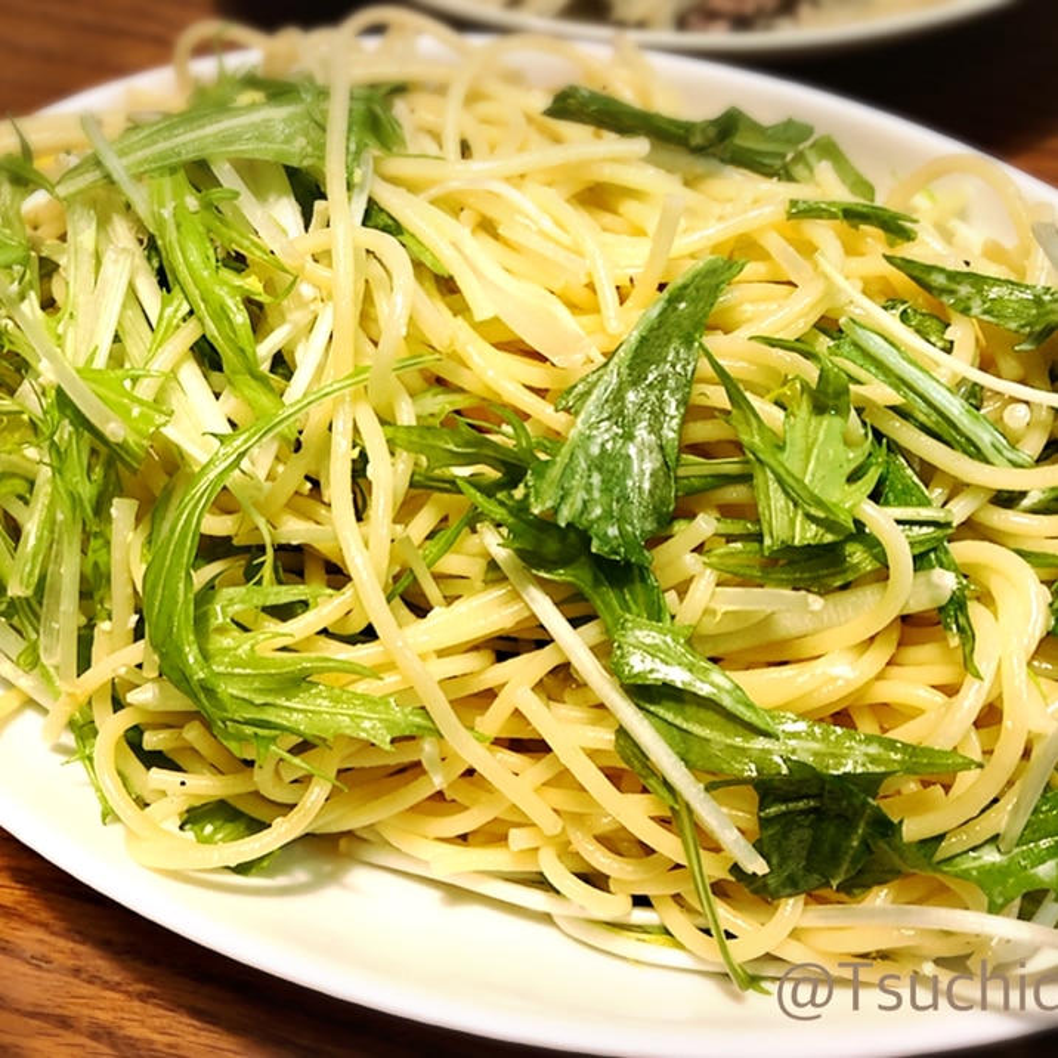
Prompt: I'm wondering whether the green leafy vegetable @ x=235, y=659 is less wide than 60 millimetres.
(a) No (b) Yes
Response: b

